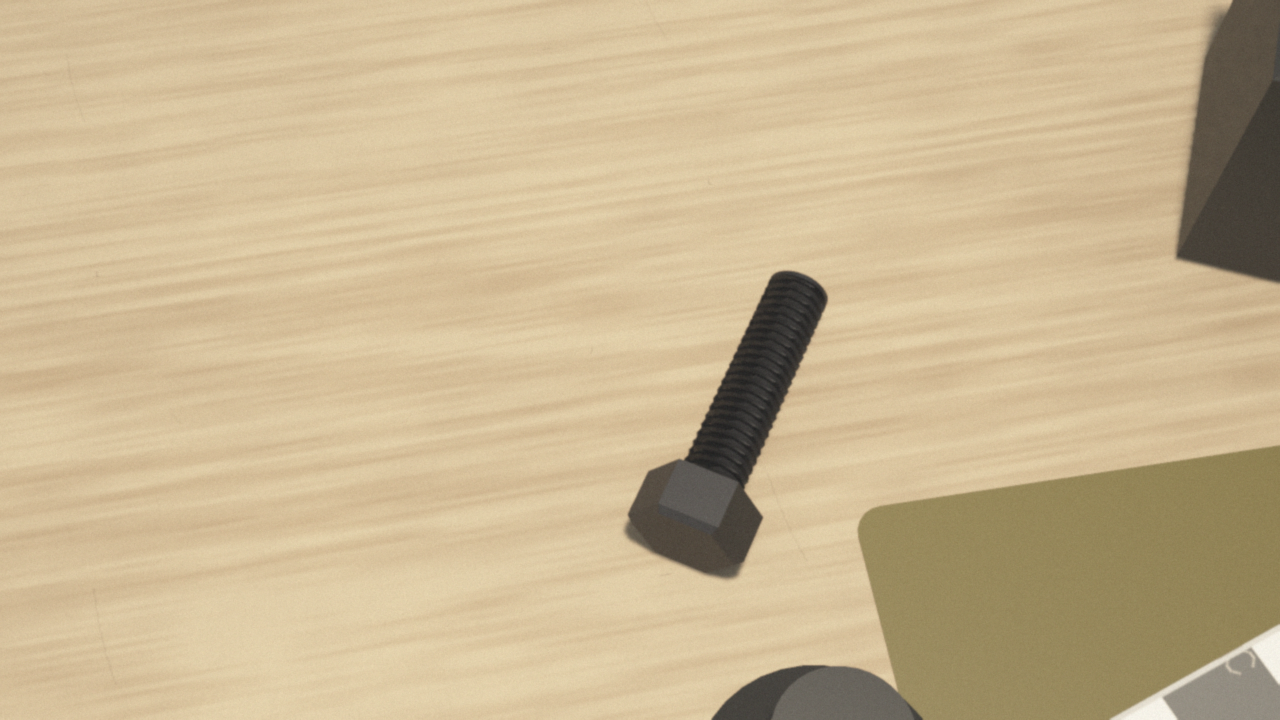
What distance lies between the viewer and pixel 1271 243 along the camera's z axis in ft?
1.775

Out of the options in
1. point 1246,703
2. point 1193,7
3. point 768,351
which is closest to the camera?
point 1246,703

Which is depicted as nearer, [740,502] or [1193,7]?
[740,502]

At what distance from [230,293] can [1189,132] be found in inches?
12.75

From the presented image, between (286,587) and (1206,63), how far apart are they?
0.354 metres

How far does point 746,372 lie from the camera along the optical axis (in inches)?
19.98

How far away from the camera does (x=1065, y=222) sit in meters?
0.568

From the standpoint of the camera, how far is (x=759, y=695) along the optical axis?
1.261 feet

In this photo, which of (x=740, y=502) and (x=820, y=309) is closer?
(x=740, y=502)

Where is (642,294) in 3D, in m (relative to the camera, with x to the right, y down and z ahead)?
(0.001, -0.021, 0.549)

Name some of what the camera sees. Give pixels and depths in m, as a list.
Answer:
- bolt [731,437]: 0.497 m

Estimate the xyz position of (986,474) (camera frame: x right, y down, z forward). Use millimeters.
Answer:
(105, 35, 521)

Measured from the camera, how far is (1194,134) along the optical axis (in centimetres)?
58.3

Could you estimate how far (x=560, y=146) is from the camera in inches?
22.72

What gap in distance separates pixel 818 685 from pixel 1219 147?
10.38 inches

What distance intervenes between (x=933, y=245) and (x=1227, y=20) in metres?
0.126

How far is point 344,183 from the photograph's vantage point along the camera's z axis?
567 mm

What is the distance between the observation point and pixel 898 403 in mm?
532
